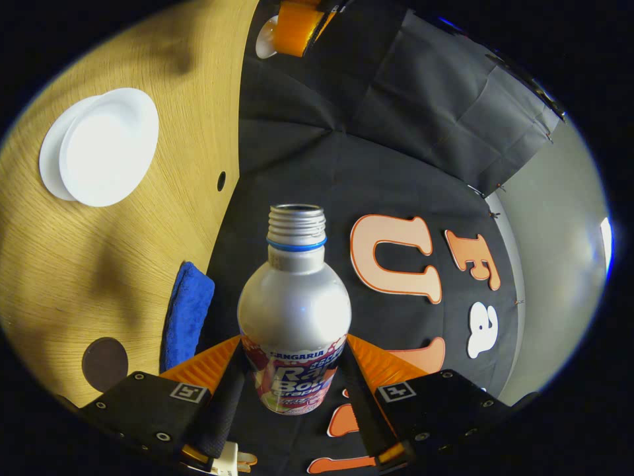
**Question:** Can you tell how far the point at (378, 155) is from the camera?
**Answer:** About 73.0cm

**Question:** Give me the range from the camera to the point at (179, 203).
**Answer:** About 28.1cm

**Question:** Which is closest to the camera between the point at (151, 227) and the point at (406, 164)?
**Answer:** The point at (151, 227)

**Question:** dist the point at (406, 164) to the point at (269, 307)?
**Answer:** About 87.1cm

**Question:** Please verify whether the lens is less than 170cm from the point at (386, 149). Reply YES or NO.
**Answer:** YES

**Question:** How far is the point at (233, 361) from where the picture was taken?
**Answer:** About 9.2cm

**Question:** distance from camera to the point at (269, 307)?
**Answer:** About 8.4cm

